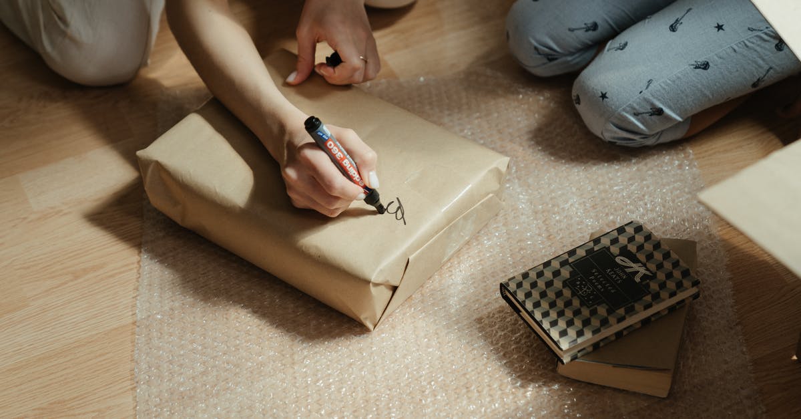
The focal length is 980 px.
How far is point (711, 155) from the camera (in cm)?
118.7
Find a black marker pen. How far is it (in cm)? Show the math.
Location: (341, 159)
Edge pixels: (308, 118), (384, 212)
Size in the image = sqrt((384 - 308)**2 + (212 - 118)**2) = 121 px
True size ~ 12.1 cm
Distance from the camera = focal length * true size / size in the image = 980 * 12.1 / 121 = 98.0 cm
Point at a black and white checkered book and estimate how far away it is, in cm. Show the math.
Location: (600, 291)
Edge pixels: (518, 313), (685, 264)
Size in the image = sqrt((685 - 518)**2 + (313 - 264)**2) = 174 px
True size ~ 17.9 cm
Distance from the camera = focal length * true size / size in the image = 980 * 17.9 / 174 = 100.8 cm
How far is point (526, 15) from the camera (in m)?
1.254
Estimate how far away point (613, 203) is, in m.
1.158
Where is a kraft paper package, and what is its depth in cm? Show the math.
Location: (310, 240)
Edge pixels: (140, 166), (489, 218)
Size in the image = sqrt((489 - 140)**2 + (218 - 166)**2) = 353 px
True size ~ 38.6 cm
Distance from the camera = focal length * true size / size in the image = 980 * 38.6 / 353 = 107.2 cm
